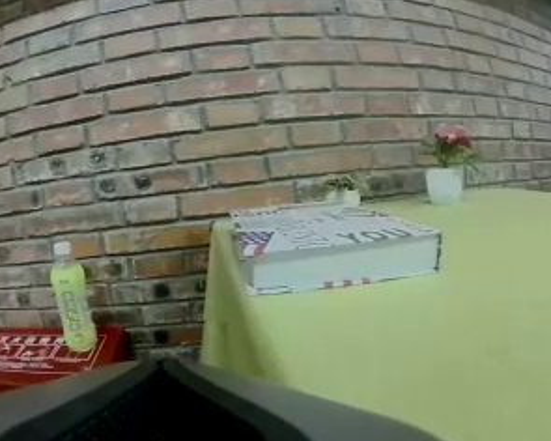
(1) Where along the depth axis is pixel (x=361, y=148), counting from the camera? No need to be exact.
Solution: About 640 mm from the camera.
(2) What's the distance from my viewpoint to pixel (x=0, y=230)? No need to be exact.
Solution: It's roughly 426 mm from the lens.
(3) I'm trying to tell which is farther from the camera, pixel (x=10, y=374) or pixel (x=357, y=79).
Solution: Pixel (x=357, y=79) is the farther one.
